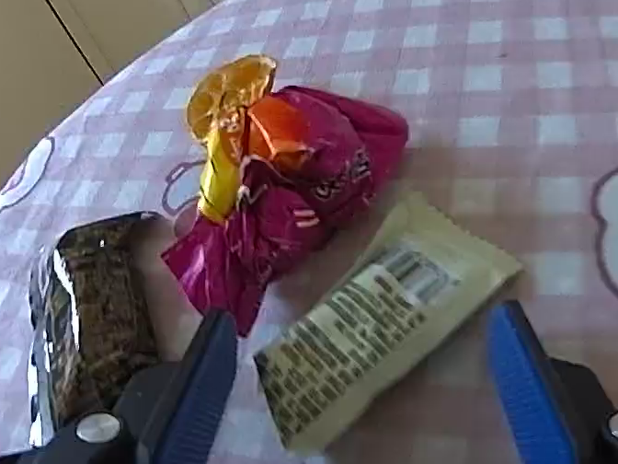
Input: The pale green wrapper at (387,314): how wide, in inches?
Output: Just about 1.1in.
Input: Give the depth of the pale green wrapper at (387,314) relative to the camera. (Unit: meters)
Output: Somewhere near 0.126m.
